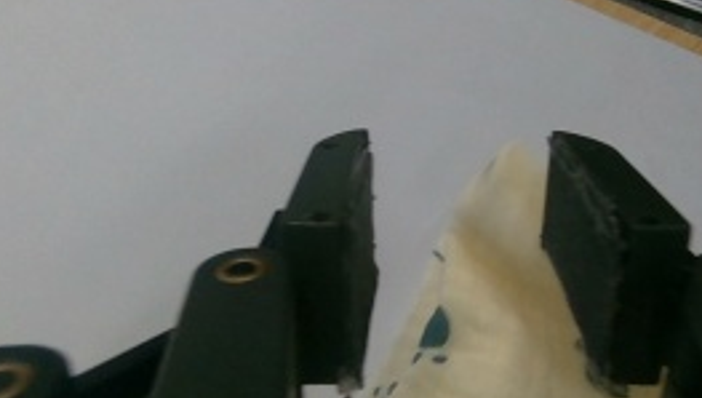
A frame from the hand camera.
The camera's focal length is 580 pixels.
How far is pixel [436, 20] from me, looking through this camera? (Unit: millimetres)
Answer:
About 227 millimetres.
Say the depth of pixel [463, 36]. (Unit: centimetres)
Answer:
Somewhere near 22.0 centimetres.
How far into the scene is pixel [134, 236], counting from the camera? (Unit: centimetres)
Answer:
I'd say 17.5 centimetres.
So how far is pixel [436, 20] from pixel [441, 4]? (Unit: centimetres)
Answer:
Close to 1.1 centimetres.
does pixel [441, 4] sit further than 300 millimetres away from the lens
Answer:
no
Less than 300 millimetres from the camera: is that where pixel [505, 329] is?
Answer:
yes
